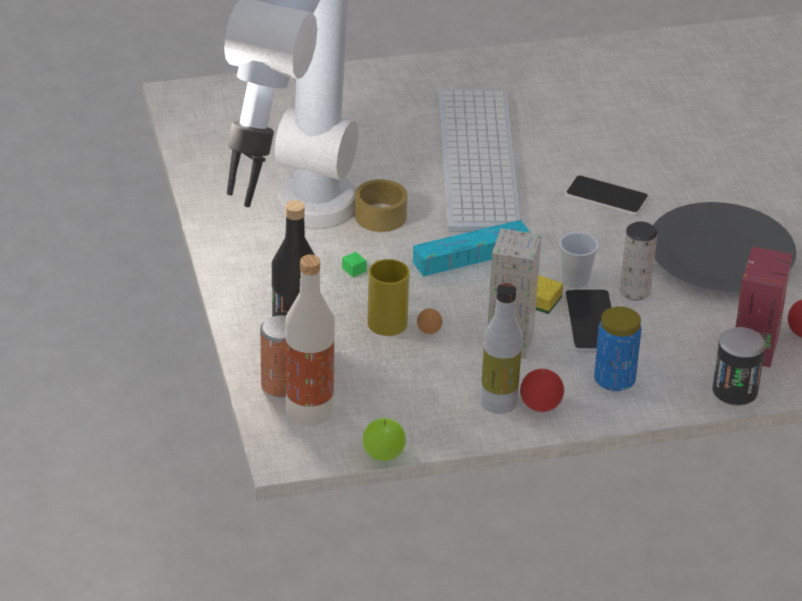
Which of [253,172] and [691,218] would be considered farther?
[691,218]

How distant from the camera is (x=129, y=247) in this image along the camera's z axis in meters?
5.593

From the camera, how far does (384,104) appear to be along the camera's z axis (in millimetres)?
4481

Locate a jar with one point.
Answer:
(618, 348)

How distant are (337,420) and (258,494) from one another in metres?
0.199

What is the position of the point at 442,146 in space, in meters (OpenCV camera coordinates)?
(0.077, -0.283, 4.355)

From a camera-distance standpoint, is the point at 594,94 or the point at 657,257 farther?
the point at 594,94

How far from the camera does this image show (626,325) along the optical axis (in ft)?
12.370

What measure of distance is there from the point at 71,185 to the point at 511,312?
91.79 inches

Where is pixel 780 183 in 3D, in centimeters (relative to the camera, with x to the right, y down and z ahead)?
(69.1, -21.3, 431.3)

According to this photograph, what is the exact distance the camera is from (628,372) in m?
3.817

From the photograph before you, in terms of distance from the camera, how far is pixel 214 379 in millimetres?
5225

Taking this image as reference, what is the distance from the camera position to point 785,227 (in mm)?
4208

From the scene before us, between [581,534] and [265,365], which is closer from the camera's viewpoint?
[265,365]

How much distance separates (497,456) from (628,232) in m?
0.489

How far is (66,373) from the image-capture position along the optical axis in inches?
205.83

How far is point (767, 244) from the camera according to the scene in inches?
163.50

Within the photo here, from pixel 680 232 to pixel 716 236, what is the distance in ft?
0.210
